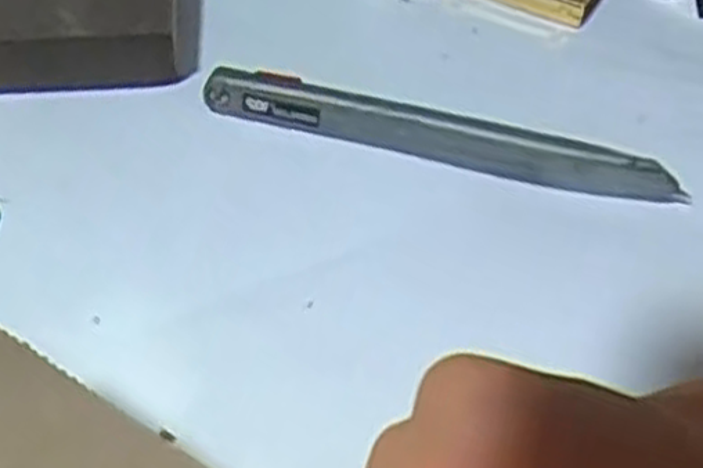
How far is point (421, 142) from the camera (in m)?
0.29
